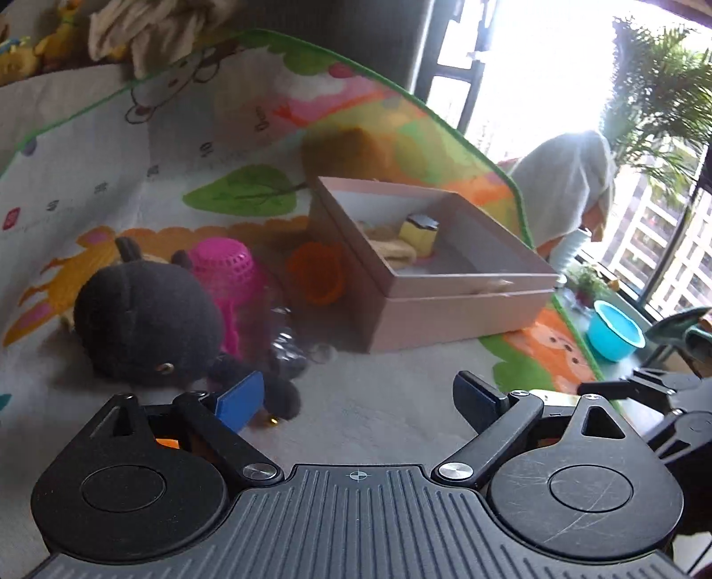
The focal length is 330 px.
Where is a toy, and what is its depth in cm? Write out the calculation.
Position in the image: (418, 230)
Edges: (400, 230), (434, 239)
Size in the image = sqrt((434 - 400)**2 + (239 - 230)**2) = 35 px
True size ~ 4.0 cm
Depth = focal length * true size / size in the image = 330 * 4.0 / 35 = 37.7 cm
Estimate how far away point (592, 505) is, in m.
0.038
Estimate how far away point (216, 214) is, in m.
0.369
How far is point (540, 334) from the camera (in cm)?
32.3
